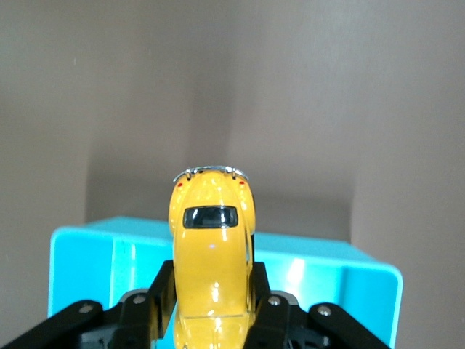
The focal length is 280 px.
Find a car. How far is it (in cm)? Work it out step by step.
Pixel: (212, 205)
Edge pixels: (174, 257), (253, 257)
Span in pixels = 253 - 174 = 79 px
True span: about 3.9 cm
Distance = focal length * true span / span in pixels = 280 * 3.9 / 79 = 13.8 cm
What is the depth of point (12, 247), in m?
0.367
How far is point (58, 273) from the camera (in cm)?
26.0
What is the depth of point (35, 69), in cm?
35.1
